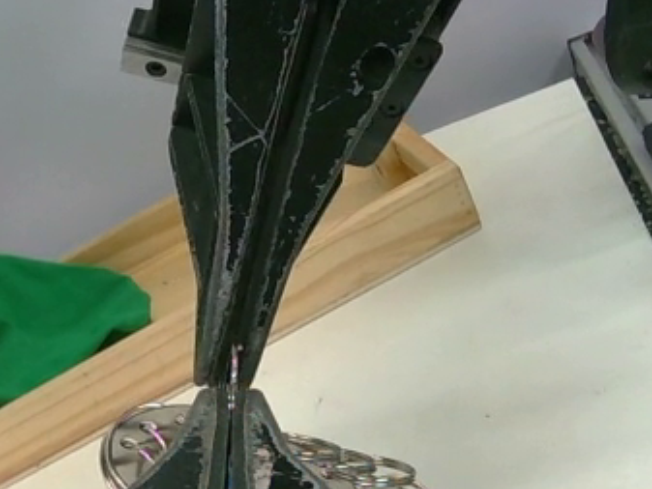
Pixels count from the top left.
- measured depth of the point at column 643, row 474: 333 millimeters
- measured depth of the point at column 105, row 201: 831 millimeters
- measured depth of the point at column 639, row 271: 441 millimeters
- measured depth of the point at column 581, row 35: 719 millimeters
